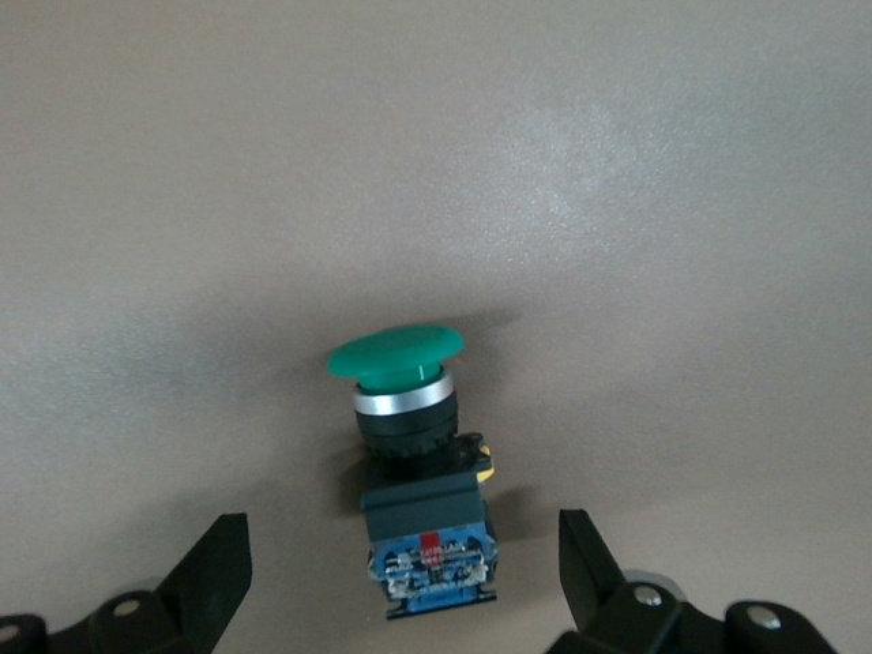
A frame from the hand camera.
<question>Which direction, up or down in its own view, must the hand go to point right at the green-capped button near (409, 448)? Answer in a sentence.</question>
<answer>Shift up.</answer>
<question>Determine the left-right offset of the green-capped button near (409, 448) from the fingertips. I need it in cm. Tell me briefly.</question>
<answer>About 0.2 cm right, I think.</answer>
